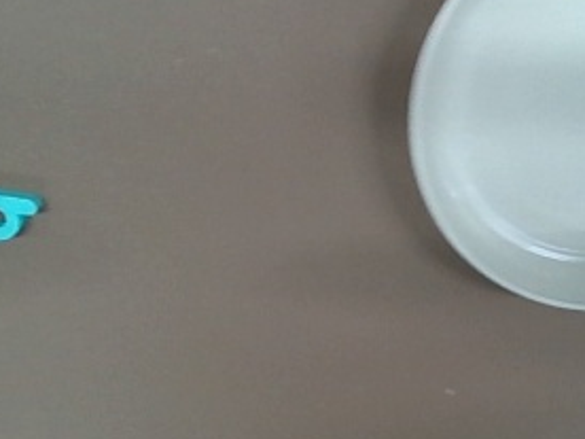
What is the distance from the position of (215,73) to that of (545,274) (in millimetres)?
191

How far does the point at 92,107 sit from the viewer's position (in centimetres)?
40.5

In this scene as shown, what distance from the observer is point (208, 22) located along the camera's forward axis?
38.5cm

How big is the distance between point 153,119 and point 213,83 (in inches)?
1.35

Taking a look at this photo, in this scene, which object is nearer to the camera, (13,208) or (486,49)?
(486,49)

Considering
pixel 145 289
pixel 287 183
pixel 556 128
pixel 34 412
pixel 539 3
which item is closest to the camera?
pixel 539 3

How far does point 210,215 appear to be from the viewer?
0.422 metres

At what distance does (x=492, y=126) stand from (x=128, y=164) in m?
0.179

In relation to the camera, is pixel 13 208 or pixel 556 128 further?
pixel 13 208

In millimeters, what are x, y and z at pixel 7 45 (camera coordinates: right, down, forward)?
(-130, -81, 397)

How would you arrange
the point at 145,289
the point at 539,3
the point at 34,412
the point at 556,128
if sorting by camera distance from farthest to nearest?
1. the point at 34,412
2. the point at 145,289
3. the point at 556,128
4. the point at 539,3

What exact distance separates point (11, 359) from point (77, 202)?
101 mm

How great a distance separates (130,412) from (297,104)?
0.200 meters

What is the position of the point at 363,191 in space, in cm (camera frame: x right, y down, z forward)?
(3.6, -1.4, 41.0)

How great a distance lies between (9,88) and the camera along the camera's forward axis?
405 millimetres

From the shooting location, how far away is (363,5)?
1.233ft

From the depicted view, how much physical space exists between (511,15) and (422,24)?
4.1cm

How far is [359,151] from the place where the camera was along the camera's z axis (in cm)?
40.3

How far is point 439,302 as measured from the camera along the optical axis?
43.1 cm

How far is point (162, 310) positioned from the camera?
0.444 meters

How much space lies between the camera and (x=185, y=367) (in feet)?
1.499

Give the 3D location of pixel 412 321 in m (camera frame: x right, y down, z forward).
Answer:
(0.065, 0.054, 0.436)

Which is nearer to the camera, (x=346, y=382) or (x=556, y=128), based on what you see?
(x=556, y=128)
